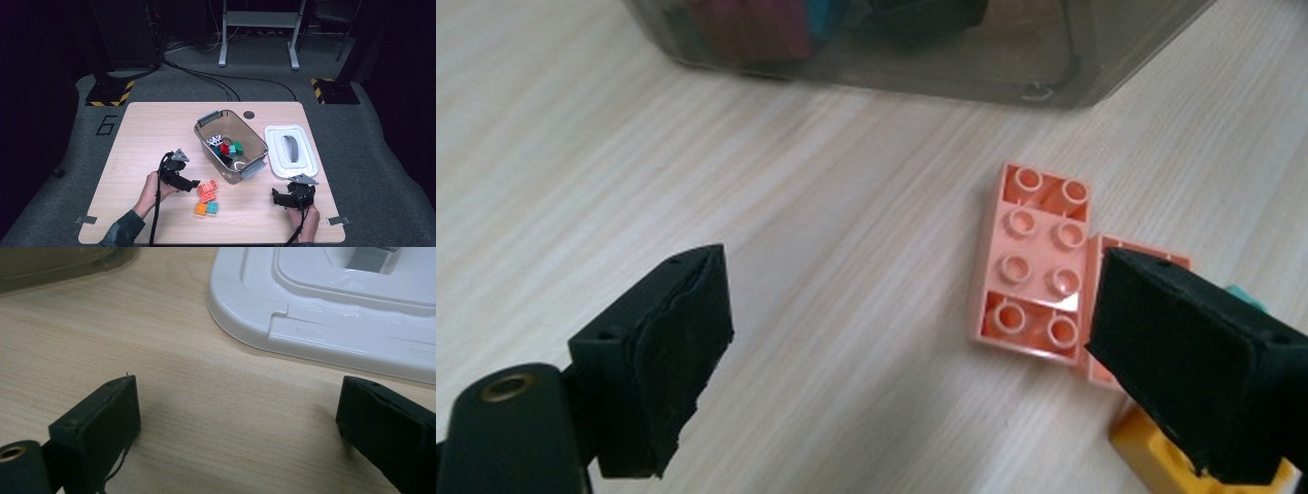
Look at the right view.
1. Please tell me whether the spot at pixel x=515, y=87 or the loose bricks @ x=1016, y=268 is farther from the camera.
The spot at pixel x=515, y=87
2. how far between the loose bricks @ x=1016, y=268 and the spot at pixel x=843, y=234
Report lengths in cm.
6 cm
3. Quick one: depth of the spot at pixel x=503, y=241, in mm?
152 mm
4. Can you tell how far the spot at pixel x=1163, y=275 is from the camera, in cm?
8 cm
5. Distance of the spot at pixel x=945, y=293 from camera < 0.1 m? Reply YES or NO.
NO
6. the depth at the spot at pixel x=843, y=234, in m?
0.16 m
